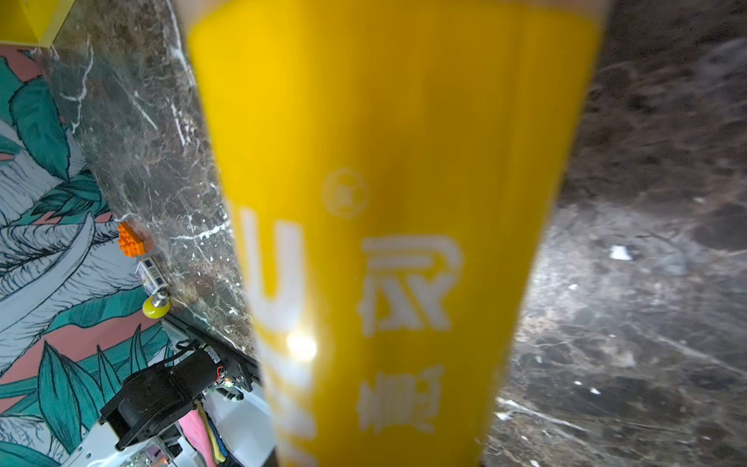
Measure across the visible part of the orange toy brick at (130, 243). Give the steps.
Physical span ≈ 6.1 cm
Endpoints: (118, 230), (140, 255)
Span in the image = √((140 - 118)² + (255 - 230)²) = 33 px
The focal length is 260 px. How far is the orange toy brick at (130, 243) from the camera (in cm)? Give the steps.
Distance = focal length × physical span / span in the image = 260 × 6.1 / 33 = 48.1 cm
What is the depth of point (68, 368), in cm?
55.7
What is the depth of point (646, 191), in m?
0.103
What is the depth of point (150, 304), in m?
0.528
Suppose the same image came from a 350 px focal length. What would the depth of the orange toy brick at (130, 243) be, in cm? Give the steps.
Distance = focal length × physical span / span in the image = 350 × 6.1 / 33 = 64.7 cm
